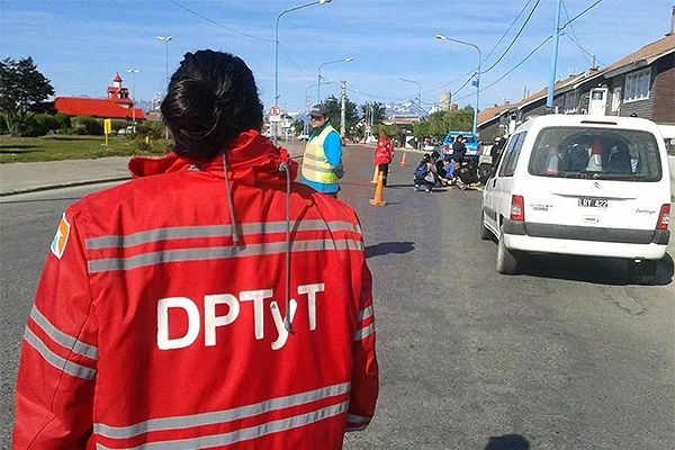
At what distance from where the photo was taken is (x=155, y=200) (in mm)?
1577

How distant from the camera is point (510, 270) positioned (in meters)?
8.68

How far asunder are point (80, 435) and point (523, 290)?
272 inches

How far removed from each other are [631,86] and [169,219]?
127 feet

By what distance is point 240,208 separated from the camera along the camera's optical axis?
1660 mm

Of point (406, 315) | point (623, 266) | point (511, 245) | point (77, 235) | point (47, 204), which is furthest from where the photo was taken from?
point (47, 204)

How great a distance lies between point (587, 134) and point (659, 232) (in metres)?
1.36

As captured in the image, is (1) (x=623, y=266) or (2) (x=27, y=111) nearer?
(1) (x=623, y=266)

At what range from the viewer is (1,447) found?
149 inches

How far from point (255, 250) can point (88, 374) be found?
457 millimetres

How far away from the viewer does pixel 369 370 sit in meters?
1.91

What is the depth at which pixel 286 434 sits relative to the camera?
1.73 m

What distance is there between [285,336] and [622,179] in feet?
23.8

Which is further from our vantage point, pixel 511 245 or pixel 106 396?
pixel 511 245

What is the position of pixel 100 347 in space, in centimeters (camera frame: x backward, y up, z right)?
(-154, -26, -51)

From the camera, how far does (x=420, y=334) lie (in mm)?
6145

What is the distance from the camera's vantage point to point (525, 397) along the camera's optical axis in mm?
4824

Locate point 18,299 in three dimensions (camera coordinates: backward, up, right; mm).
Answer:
(-6660, -696, -2968)

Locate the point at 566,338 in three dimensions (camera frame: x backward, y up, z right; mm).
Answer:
(-6266, -990, 2004)

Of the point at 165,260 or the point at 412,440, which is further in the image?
the point at 412,440

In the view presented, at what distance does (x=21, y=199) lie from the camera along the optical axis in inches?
602

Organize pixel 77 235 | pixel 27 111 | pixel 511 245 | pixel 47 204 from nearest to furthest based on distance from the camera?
pixel 77 235 → pixel 511 245 → pixel 47 204 → pixel 27 111

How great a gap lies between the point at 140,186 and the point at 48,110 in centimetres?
7512
